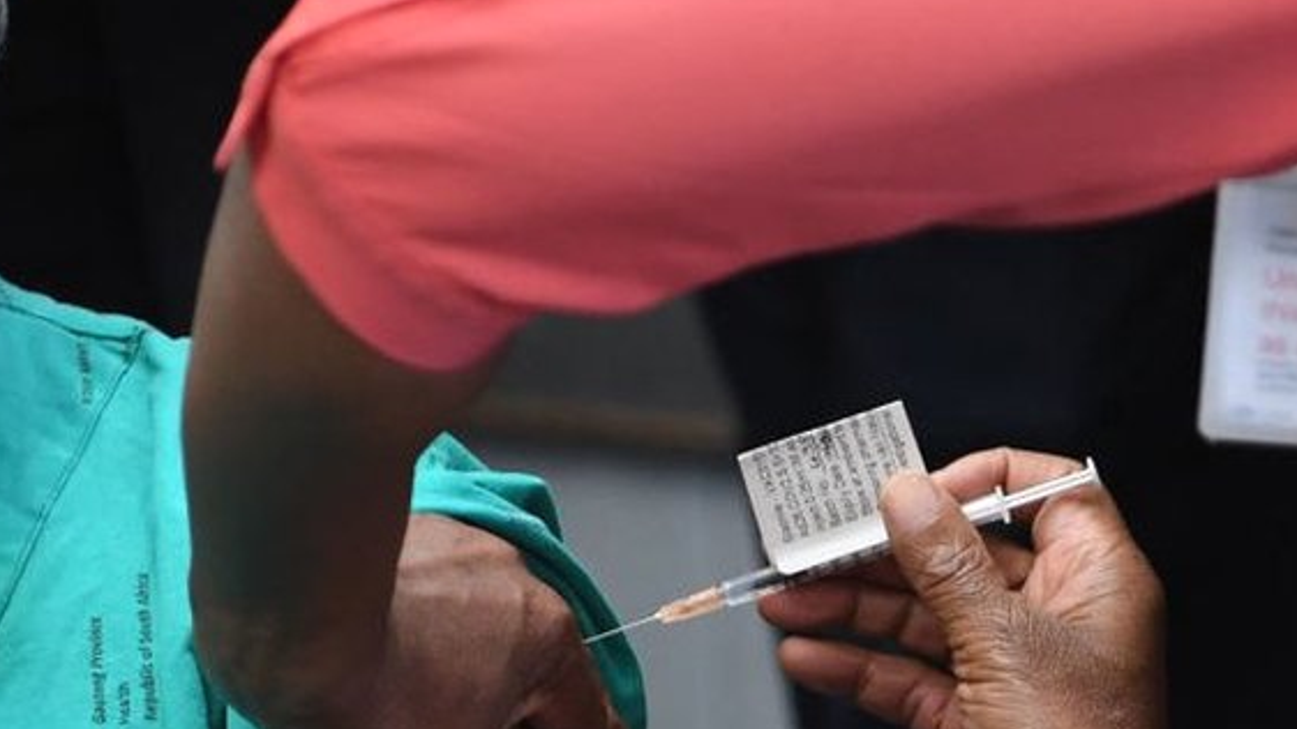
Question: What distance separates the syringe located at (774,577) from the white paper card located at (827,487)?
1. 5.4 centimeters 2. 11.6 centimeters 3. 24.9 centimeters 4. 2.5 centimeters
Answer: 4. 2.5 centimeters

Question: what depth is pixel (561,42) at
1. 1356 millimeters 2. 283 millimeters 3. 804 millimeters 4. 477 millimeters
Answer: 3. 804 millimeters

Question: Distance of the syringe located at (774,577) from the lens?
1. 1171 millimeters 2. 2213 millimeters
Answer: 1. 1171 millimeters

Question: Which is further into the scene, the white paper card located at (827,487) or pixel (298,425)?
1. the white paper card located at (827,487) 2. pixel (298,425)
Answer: 1. the white paper card located at (827,487)

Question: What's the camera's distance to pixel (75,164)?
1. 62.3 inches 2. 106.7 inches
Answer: 1. 62.3 inches

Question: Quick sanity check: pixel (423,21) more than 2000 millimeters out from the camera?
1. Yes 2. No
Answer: 2. No

